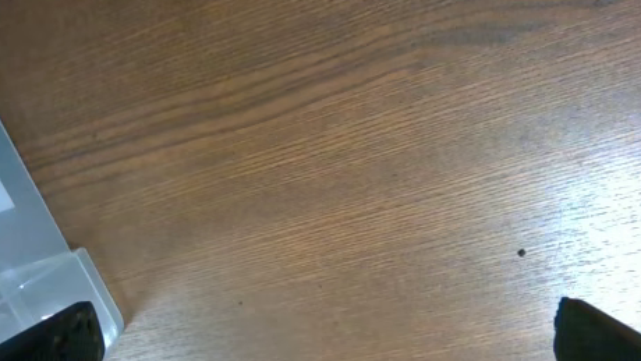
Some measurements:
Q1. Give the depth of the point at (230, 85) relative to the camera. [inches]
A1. 10.0

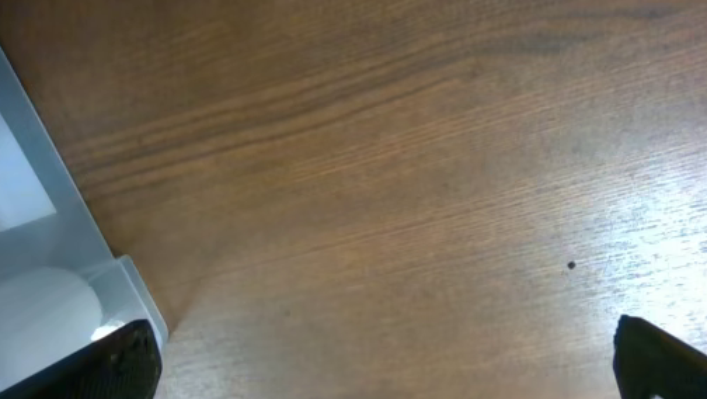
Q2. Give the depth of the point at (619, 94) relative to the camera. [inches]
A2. 9.0

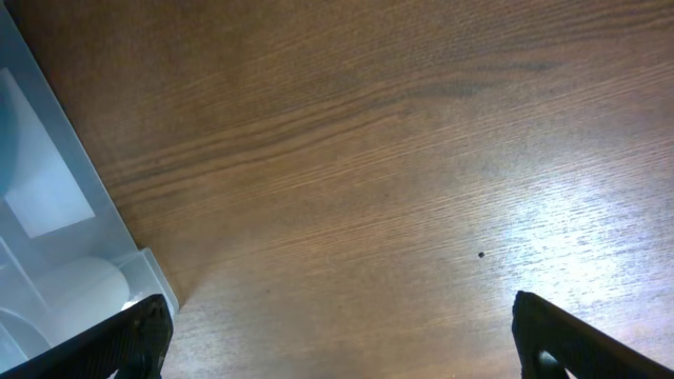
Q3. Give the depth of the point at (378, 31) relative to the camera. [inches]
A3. 8.9

